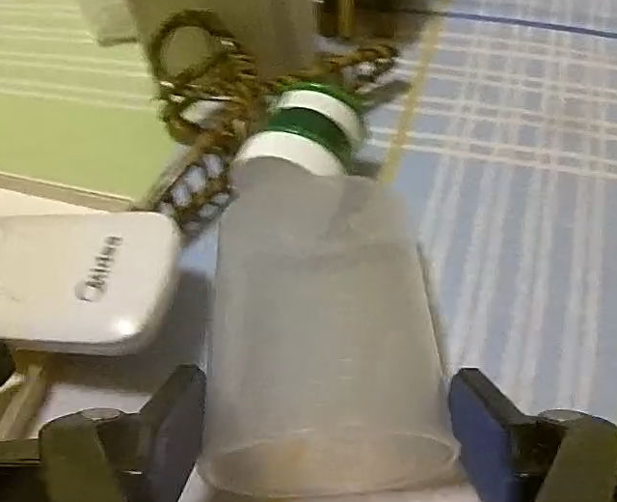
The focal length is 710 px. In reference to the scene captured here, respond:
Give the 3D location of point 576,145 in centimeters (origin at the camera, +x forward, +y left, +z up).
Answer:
(21.9, -8.6, 3.3)

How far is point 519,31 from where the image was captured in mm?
256

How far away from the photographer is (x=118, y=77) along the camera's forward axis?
26.7 centimetres

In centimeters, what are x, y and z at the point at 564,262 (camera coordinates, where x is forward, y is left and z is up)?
(19.3, -7.1, -0.4)

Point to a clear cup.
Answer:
(319, 346)

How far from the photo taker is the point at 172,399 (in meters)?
0.121

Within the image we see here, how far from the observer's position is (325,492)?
0.515 ft

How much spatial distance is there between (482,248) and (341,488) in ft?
0.268

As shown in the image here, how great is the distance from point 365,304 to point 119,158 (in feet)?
0.436

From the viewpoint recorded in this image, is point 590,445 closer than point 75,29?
Yes

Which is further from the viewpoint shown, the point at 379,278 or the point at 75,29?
the point at 75,29

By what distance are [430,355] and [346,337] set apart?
0.018 m

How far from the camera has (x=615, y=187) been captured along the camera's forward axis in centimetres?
20.6

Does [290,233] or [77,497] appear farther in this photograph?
[290,233]

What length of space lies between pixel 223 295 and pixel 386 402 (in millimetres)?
43

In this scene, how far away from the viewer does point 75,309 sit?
0.172 metres

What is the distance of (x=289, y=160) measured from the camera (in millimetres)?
189

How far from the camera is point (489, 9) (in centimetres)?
26.7
